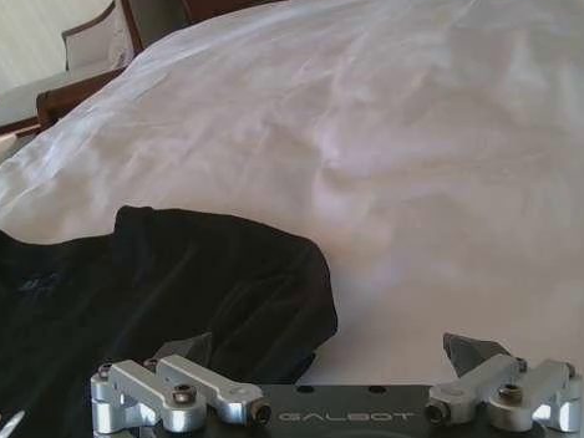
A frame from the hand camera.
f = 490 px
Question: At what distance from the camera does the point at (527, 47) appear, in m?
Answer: Roughly 0.493m from the viewpoint.

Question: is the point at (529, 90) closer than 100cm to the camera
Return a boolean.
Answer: True

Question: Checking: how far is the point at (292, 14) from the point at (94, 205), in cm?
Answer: Estimated: 71.2cm.

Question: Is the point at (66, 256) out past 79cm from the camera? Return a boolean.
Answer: False

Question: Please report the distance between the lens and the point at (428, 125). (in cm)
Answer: Depth: 43.3cm.

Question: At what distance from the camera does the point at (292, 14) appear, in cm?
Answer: About 106.4cm.

